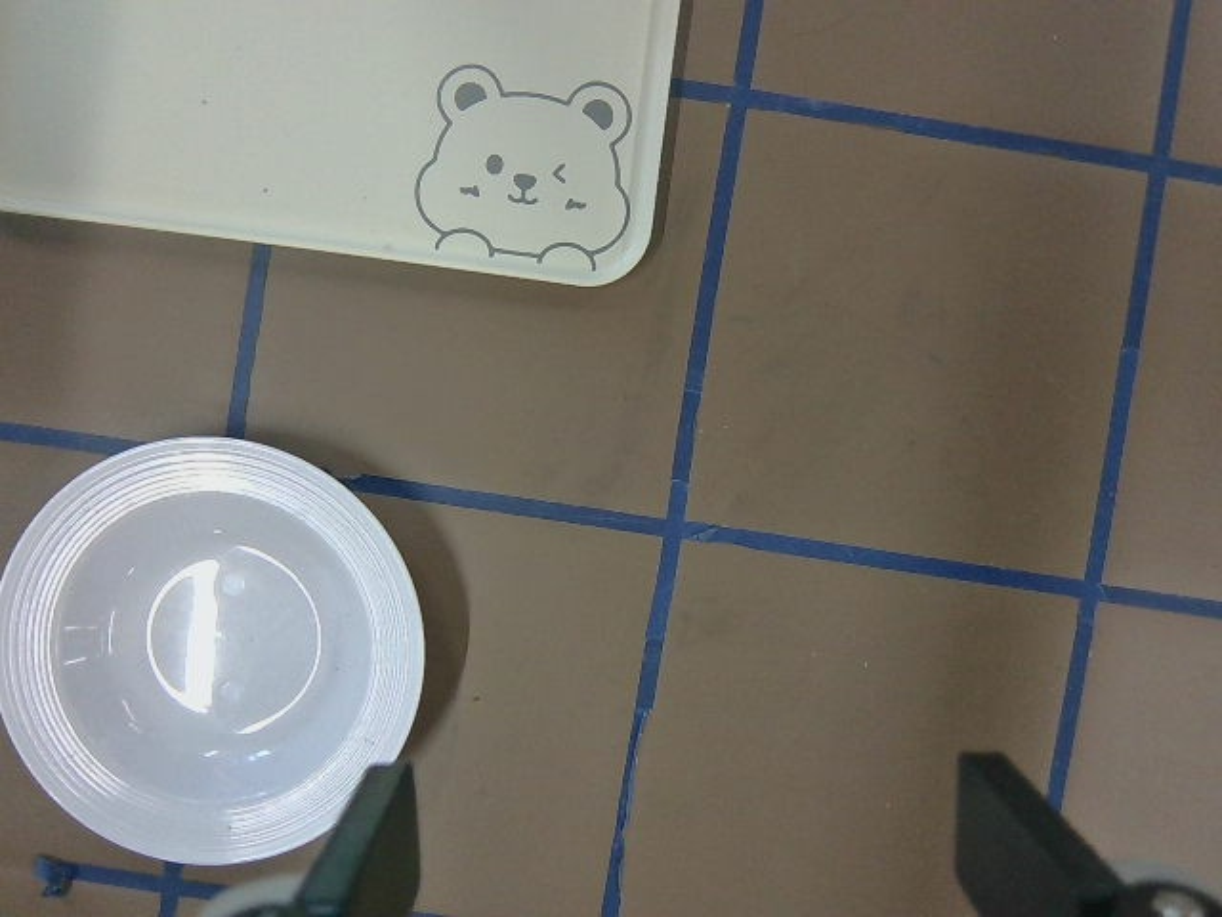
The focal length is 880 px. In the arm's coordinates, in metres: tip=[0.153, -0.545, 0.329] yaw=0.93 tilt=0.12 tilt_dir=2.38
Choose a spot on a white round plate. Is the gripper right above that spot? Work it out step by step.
White round plate: pixel (214, 635)
Spot straight below the gripper: (631, 578)
Error right in the picture ≈ -0.228 m
Error up in the picture ≈ -0.028 m
Picture right, in the arm's axes = (cos(yaw), sin(yaw)) = (cos(0.93), sin(0.93)) = (0.598, 0.802)
Picture up, in the arm's axes = (-sin(yaw), cos(yaw)) = (-0.802, 0.598)
Move = error right × picture right + error up × picture up = -0.228 × (0.598, 0.802) + (-0.028) × (-0.802, 0.598) = (-0.114, -0.200) m
Goal = tip + move = (0.153, -0.545) + (-0.114, -0.200) = (0.039, -0.745) m
Length of the move = √((-0.114)² + (-0.200)²) = 0.230 m
Lined up (within 0.02 m)? 0.230 ≥ 0.02, so no
